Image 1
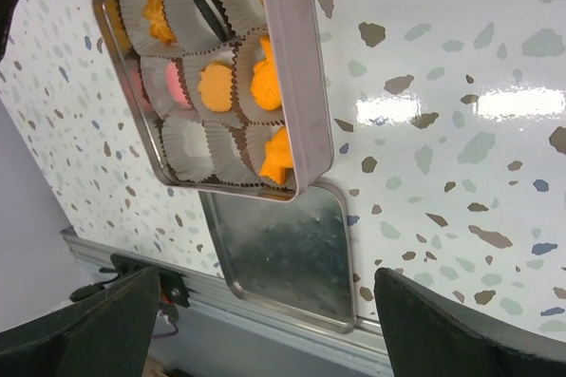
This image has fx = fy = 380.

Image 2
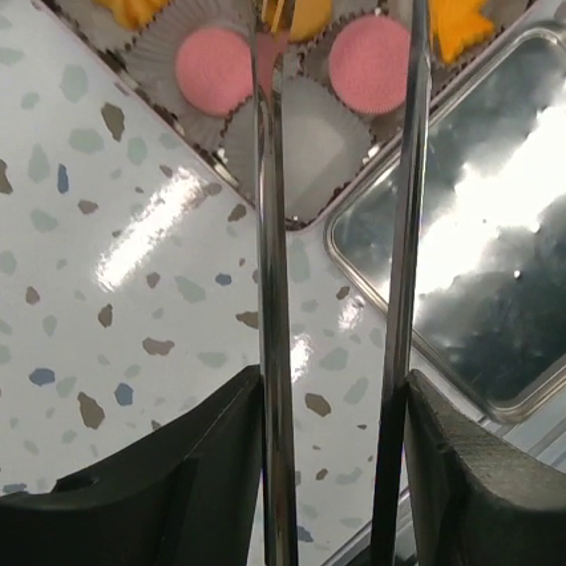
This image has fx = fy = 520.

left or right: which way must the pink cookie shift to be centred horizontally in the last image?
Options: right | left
left
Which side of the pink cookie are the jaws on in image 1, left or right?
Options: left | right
right
